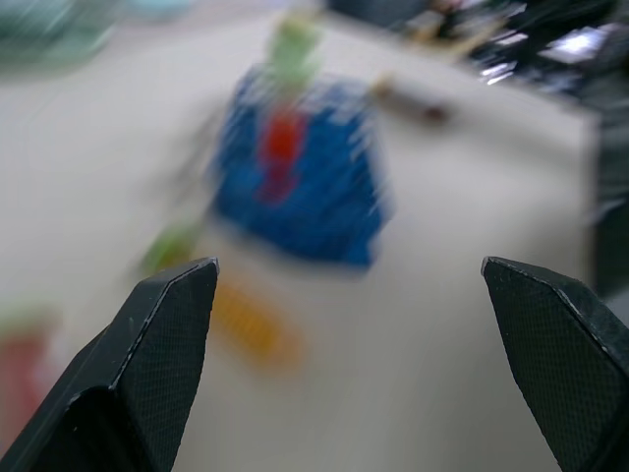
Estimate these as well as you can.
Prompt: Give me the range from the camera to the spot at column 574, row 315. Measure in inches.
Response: Depth: 2.7 in.

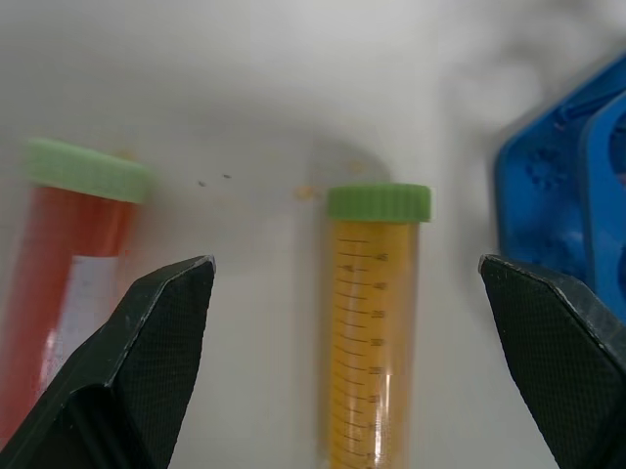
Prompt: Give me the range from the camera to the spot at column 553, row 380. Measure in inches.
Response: Depth: 2.8 in.

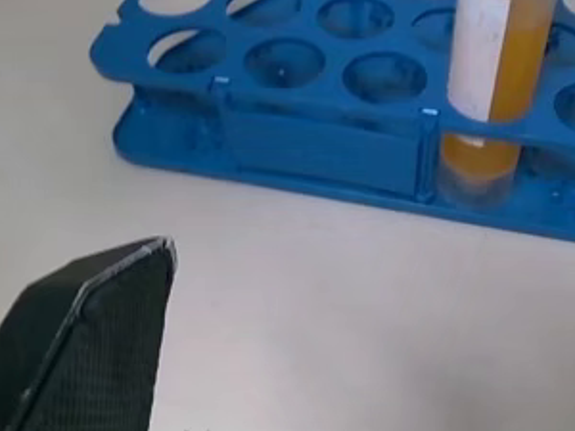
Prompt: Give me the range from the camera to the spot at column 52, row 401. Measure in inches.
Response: Depth: 2.6 in.

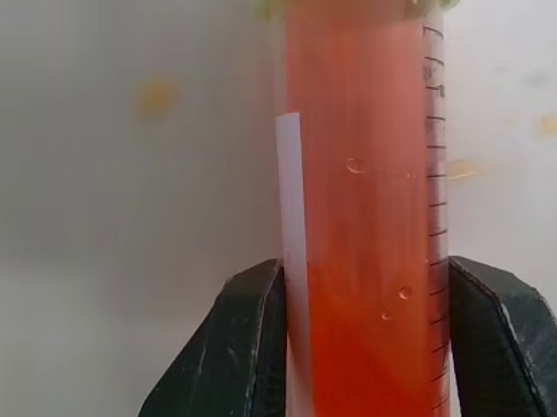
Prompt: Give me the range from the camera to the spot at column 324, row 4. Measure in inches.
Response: Depth: 3.4 in.

